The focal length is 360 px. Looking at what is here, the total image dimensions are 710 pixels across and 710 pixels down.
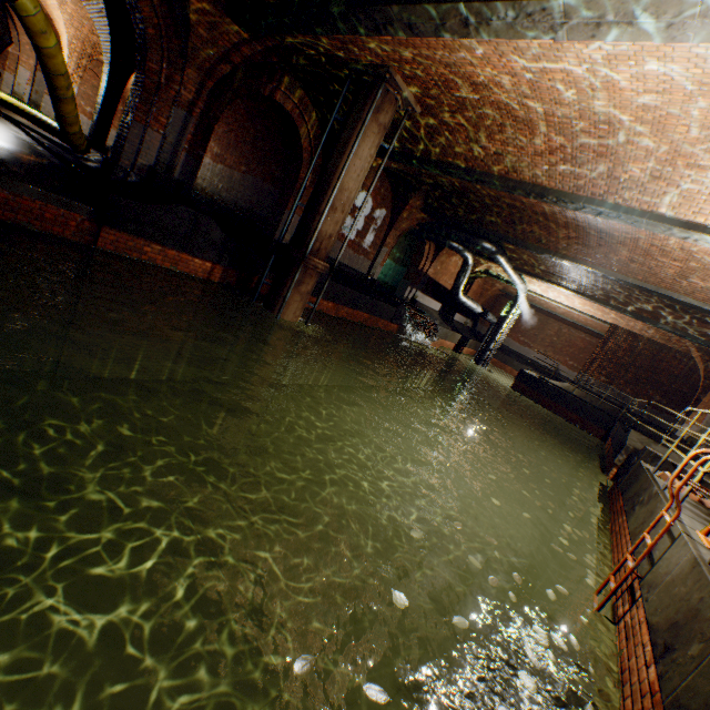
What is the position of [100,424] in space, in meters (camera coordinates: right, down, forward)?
(-5.69, 1.55, 7.94)

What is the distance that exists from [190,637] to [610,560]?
6368 mm

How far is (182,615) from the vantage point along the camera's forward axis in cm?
572

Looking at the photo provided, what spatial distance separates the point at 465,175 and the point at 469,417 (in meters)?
19.8

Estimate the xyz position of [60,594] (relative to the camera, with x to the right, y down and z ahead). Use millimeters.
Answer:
(-4375, 3551, 5273)

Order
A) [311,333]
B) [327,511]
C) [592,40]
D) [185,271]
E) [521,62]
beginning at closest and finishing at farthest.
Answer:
[592,40], [521,62], [185,271], [327,511], [311,333]

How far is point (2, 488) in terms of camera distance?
19.6 ft

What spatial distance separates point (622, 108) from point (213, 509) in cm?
1051

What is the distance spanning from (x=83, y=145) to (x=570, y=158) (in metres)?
11.0

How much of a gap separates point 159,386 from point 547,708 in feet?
32.1

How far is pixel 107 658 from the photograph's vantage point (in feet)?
16.0

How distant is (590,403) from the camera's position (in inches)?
741

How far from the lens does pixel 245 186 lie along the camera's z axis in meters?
15.1

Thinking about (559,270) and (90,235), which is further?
(559,270)

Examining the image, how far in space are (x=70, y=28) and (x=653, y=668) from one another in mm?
22172

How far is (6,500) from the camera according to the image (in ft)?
19.4

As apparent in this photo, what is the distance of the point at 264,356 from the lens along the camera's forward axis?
30.7 feet

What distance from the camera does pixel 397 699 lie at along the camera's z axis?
5.59 metres

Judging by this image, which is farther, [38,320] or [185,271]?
[185,271]

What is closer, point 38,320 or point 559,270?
point 38,320

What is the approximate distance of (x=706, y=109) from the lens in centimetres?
477

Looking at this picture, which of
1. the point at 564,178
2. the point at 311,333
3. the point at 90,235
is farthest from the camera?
the point at 311,333

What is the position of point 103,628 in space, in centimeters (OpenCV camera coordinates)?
(-364, 396, 514)
